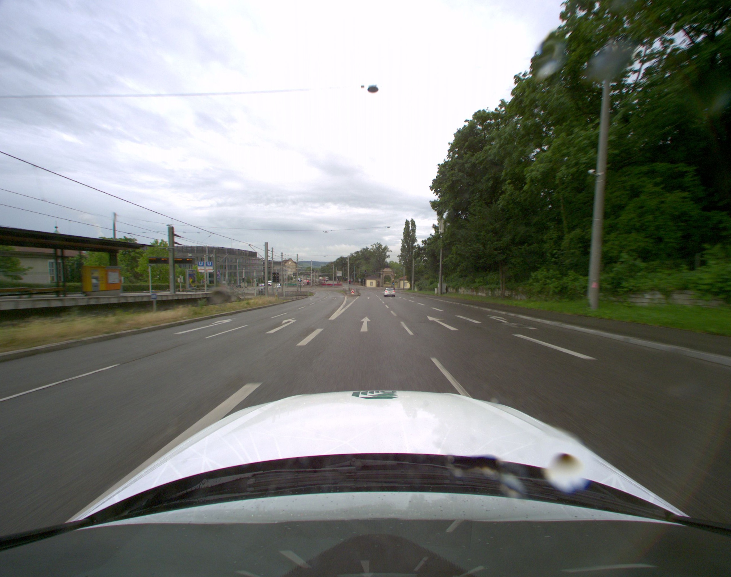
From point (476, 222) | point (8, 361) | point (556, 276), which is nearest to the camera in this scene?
point (8, 361)

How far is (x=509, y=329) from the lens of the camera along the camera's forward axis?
29.8 feet

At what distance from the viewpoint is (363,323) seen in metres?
11.3

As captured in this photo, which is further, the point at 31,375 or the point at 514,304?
the point at 514,304

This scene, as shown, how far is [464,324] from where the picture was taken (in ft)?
34.6

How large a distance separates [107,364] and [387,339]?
627cm

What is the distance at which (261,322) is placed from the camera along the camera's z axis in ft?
40.0

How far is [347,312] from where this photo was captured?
16.4 m

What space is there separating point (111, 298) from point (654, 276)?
90.8 ft

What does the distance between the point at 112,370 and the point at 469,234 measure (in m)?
24.3

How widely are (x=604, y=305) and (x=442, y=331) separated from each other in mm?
8676

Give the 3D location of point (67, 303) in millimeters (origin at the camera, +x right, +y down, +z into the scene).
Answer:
(-14960, 797, 13506)

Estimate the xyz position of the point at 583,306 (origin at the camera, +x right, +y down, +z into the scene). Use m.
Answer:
(10.03, 0.90, 12.87)

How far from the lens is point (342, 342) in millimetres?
7665

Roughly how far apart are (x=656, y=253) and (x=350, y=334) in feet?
56.9

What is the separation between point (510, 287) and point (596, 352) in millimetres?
19246

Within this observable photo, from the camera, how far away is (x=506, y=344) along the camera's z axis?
6722 mm

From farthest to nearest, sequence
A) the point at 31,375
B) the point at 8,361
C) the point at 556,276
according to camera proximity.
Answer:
1. the point at 556,276
2. the point at 8,361
3. the point at 31,375

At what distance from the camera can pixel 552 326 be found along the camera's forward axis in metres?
9.63

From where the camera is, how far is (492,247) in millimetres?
20672

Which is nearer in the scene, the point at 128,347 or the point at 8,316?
the point at 128,347

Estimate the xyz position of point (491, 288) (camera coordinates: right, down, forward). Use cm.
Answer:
(1205, 12, 2714)

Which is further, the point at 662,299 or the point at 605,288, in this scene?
the point at 605,288
